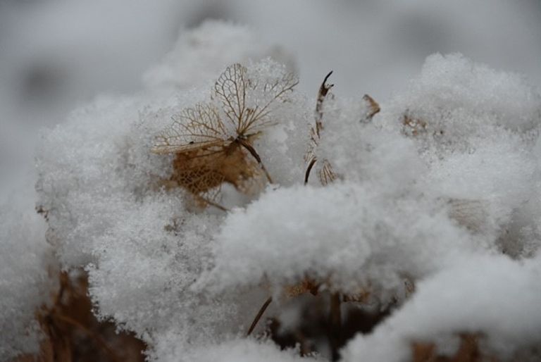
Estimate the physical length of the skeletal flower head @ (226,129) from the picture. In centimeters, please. 3.1 cm
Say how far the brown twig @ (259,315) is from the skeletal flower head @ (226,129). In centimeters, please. 3.7 cm
